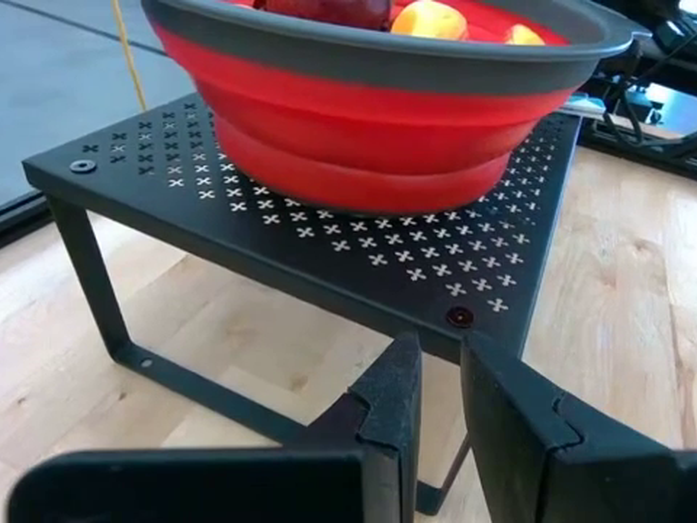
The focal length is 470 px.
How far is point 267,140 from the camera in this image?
6.55 inches

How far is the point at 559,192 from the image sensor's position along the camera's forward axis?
233 mm

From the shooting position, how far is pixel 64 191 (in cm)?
20.9

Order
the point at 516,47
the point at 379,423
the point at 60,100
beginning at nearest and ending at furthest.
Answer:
the point at 379,423 → the point at 516,47 → the point at 60,100

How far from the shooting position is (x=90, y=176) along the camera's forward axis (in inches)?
8.15

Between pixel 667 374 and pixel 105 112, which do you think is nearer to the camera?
pixel 667 374

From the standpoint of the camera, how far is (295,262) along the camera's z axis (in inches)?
6.80

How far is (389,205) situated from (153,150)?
0.120 meters

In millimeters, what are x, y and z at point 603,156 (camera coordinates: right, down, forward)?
(345, -143, 607)

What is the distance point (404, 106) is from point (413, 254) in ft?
0.209

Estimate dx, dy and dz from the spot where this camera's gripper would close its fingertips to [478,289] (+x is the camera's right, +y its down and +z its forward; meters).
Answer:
(0.027, -0.010, 0.062)

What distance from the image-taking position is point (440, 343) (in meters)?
0.155

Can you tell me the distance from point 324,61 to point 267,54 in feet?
0.055

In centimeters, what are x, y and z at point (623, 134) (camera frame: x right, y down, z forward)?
(37.9, -17.5, 61.5)

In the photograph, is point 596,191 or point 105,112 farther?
point 105,112

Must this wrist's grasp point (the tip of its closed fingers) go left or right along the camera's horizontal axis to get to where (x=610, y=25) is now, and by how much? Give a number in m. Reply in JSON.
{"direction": "right", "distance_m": 0.090}

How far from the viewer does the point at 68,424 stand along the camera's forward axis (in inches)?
10.41

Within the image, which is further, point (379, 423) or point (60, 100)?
point (60, 100)

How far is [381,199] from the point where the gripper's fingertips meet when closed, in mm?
81

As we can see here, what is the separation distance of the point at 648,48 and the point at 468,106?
0.919 meters

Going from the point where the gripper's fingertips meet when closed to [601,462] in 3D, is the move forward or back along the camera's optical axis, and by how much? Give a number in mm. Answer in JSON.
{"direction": "back", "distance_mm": 63}

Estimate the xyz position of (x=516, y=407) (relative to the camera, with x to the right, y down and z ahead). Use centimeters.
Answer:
(2.5, 2.2, 6.7)

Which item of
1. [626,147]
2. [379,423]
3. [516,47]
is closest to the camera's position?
[379,423]

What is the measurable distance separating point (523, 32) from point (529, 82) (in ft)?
0.340

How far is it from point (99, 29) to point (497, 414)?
385.9 centimetres

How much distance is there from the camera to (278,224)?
0.624ft

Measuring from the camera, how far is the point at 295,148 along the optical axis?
164 mm
